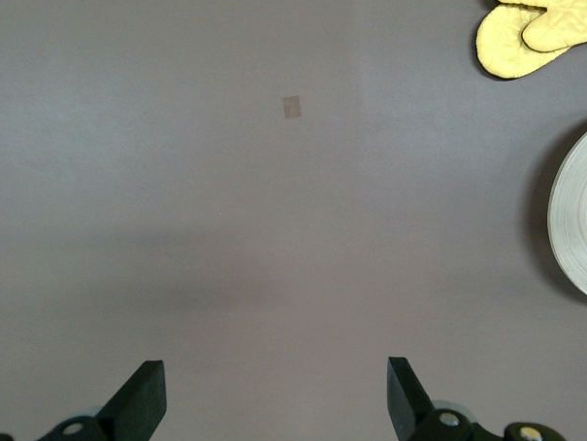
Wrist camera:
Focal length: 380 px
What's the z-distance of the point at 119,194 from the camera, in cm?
It's about 56.8 cm away.
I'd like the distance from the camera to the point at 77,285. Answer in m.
Maybe 0.590 m.
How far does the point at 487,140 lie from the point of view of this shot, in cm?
Its depth is about 53.9 cm.
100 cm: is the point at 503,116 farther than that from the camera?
no
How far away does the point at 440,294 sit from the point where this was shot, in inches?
The point at 440,294 sits about 22.6 in away.
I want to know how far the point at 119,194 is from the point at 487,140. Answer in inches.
It's about 21.6 in.
